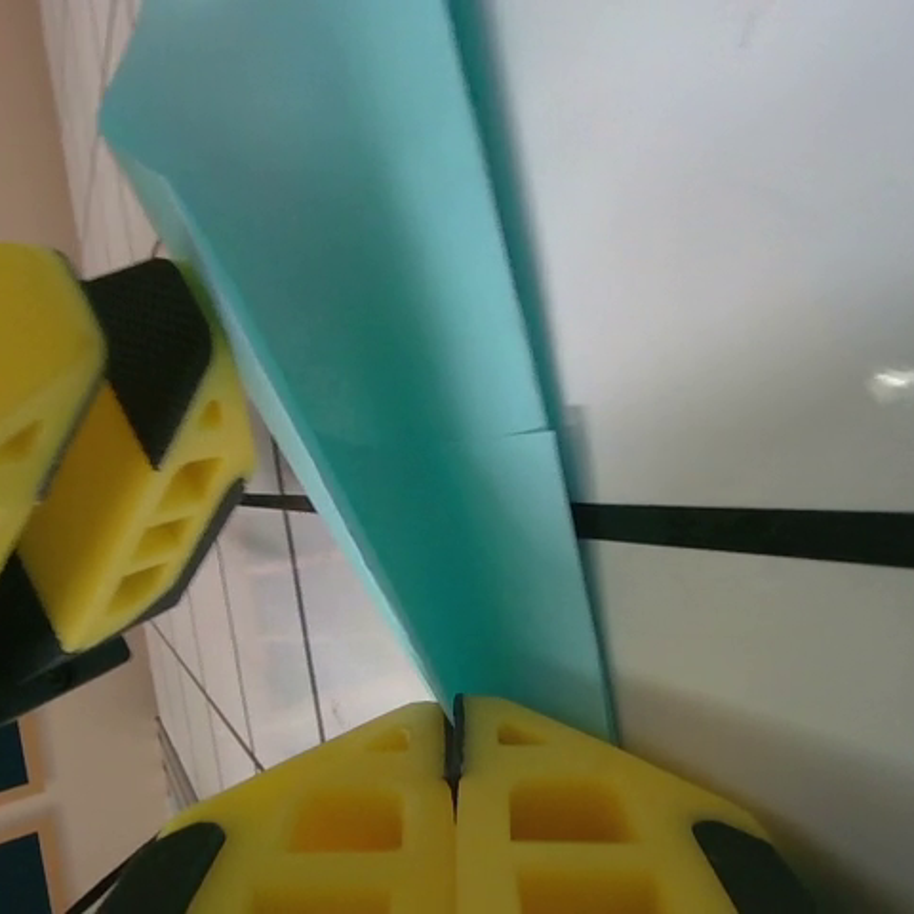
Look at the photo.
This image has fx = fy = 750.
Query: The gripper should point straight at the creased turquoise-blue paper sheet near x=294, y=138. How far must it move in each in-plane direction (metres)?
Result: Left by 0.021 m and up by 0.067 m.
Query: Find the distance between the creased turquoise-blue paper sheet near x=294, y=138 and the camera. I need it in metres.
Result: 0.098 m.
